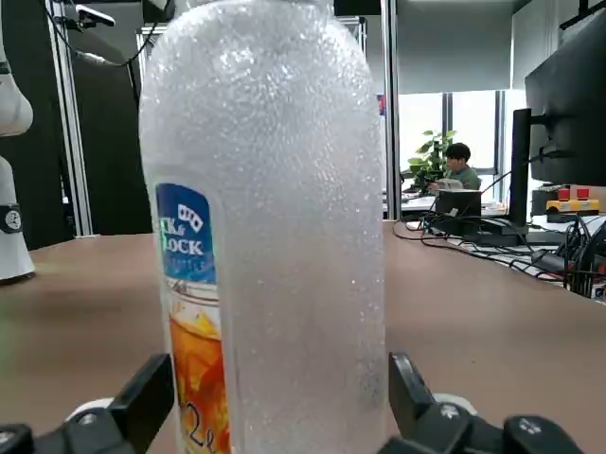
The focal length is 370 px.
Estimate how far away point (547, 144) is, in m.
0.910
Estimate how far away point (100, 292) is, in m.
0.622
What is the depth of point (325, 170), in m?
0.113
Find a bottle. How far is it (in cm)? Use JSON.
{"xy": [259, 127], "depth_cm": 10.6}
